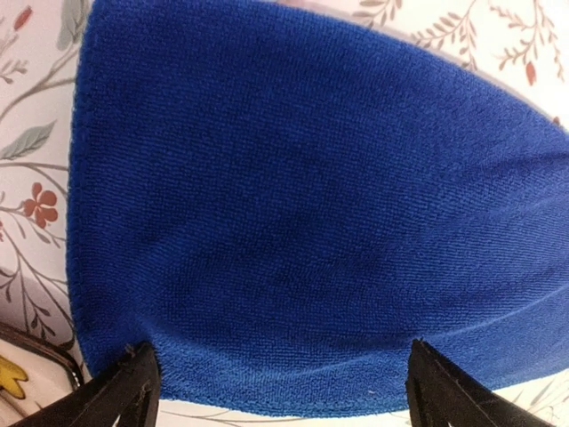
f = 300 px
> What is the distance between the camera and pixel (295, 180)?
It's about 8.4 centimetres away.
> What distance is pixel (59, 360) from the camera at?
Roughly 7.6 centimetres from the viewpoint.
> Estimate depth: pixel (231, 78).
7.5 centimetres or so.
> Depth of pixel (395, 68) from the viewer?
About 7.7 centimetres.
> Please report the distance between the lens and pixel (75, 350).
About 9.4 centimetres from the camera.
